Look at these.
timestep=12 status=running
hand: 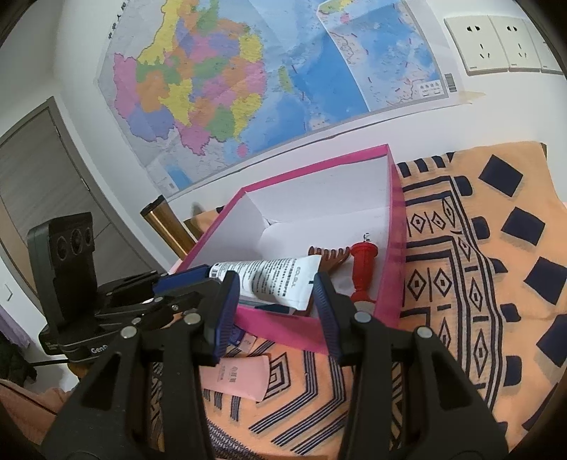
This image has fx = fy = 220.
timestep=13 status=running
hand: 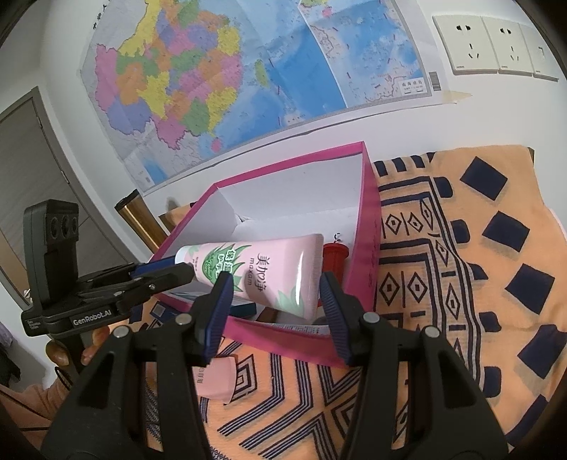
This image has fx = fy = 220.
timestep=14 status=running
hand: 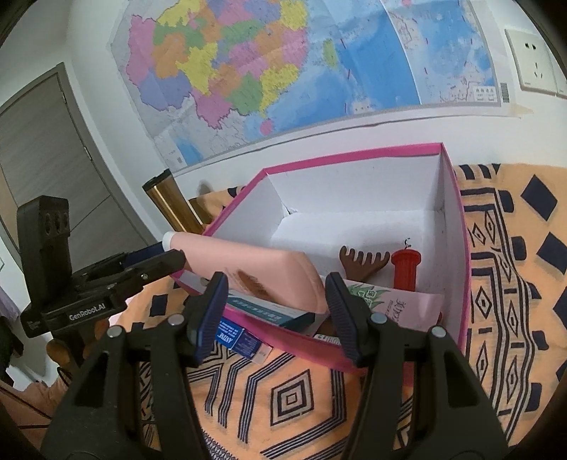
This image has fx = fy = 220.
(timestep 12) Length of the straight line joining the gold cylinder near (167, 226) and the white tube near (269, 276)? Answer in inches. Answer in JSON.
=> {"estimate_in": 19.5}
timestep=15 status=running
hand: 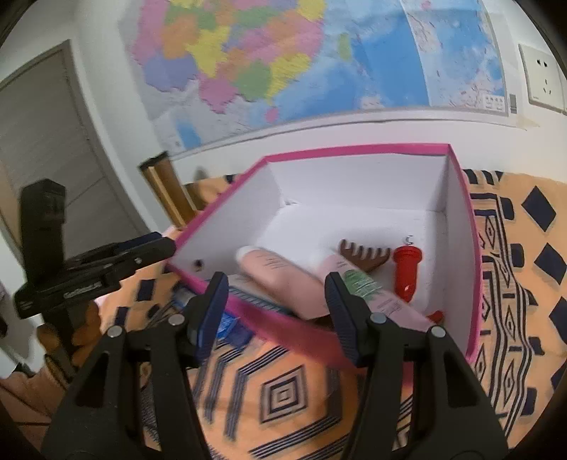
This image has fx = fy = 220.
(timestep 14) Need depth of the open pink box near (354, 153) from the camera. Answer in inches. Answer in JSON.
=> {"estimate_in": 10.6}
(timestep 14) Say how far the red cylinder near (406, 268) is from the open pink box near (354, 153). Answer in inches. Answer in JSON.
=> {"estimate_in": 6.4}
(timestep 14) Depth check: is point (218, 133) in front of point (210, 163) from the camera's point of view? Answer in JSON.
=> {"estimate": true}
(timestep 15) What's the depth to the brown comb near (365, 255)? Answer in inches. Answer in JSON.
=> {"estimate_in": 9.6}
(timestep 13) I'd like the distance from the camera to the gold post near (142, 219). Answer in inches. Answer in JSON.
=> {"estimate_in": 19.7}
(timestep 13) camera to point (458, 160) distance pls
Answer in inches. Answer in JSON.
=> {"estimate_in": 8.4}
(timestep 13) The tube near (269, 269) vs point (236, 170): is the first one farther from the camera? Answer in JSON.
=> {"estimate": false}
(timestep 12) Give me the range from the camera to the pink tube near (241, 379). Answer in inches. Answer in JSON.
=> {"estimate_in": 8.1}
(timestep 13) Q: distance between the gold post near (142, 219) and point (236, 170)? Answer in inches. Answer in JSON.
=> {"estimate_in": 11.4}
